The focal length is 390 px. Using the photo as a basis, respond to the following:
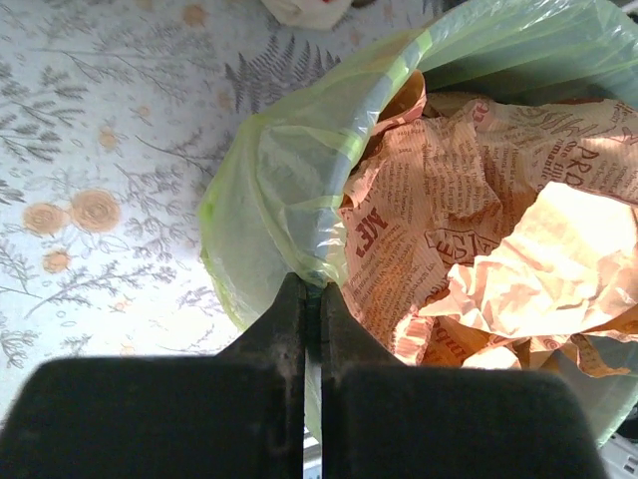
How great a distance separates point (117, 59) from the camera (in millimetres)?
353

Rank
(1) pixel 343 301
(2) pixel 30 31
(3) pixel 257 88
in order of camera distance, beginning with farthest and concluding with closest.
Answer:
(3) pixel 257 88
(2) pixel 30 31
(1) pixel 343 301

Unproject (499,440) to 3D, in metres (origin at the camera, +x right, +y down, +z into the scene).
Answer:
(0.015, 0.016, 0.031)

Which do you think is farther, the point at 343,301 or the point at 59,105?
the point at 59,105

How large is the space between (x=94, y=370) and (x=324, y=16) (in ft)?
1.51

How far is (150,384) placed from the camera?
0.03m

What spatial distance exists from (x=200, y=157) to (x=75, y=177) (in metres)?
0.12

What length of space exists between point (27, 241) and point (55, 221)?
0.03m

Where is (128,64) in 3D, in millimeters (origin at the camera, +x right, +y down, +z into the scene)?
(-178, -169, 357)

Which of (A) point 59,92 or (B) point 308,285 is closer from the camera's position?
(B) point 308,285

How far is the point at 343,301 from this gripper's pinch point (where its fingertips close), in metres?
0.03

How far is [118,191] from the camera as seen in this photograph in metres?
0.37

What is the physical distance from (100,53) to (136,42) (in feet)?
0.11

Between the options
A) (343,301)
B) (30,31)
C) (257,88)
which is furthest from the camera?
(257,88)

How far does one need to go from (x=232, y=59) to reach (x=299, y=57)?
7.7 cm

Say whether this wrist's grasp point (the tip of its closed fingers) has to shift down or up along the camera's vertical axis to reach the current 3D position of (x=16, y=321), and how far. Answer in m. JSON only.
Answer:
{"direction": "down", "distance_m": 0.053}

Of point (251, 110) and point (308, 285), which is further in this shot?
point (251, 110)

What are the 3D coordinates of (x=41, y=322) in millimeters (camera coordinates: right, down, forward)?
(-255, 71, 351)

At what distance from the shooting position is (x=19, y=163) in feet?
1.08

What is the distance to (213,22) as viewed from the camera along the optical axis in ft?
1.26

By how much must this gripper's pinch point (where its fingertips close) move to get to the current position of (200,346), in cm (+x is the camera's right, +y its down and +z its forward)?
(-12.8, 9.5, 27.3)

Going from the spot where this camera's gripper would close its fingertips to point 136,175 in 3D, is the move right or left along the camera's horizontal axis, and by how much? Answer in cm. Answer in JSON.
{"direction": "left", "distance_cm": 17.5}

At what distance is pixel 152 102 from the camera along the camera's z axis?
0.37 meters

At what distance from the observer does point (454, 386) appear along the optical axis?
34 millimetres

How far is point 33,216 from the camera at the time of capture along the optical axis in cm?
33.9

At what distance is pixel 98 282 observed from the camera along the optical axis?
369 millimetres

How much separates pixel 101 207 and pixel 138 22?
0.17m
